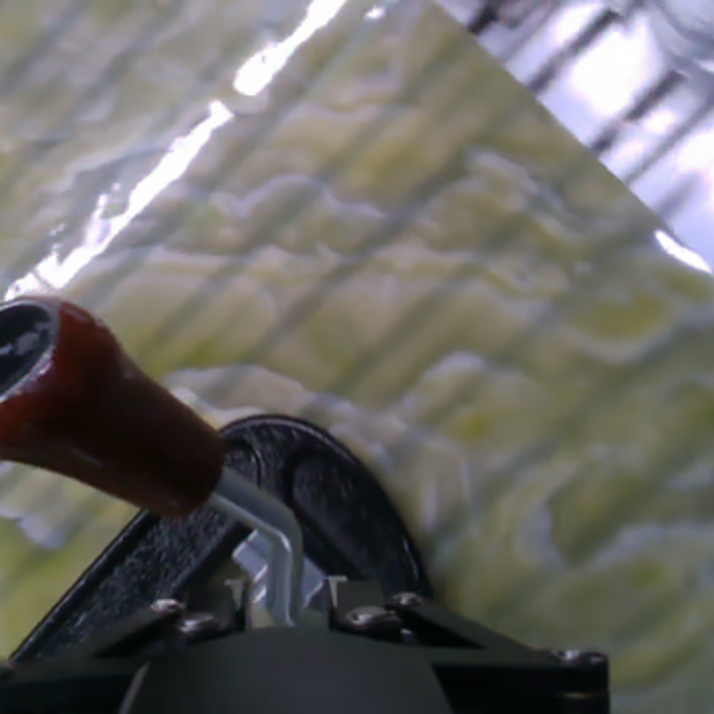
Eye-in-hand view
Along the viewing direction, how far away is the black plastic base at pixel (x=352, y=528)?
I'd estimate 397 mm.
